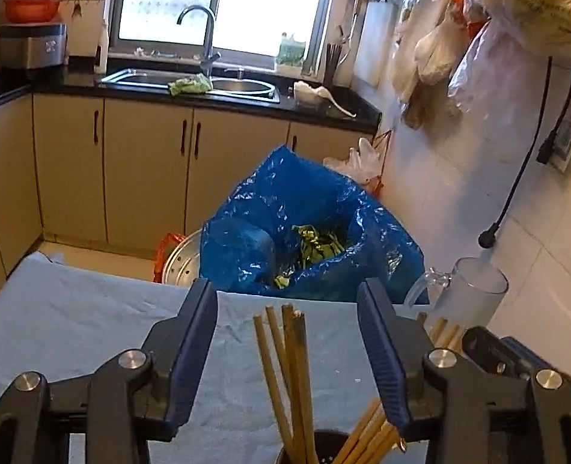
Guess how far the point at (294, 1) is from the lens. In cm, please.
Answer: 163.5 cm
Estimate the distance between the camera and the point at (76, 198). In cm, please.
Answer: 144.1 cm
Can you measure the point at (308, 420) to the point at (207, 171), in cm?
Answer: 127.3 cm
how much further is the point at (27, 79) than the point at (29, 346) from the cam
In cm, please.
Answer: 79.3 cm
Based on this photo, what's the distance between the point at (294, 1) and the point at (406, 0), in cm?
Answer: 78.7 cm
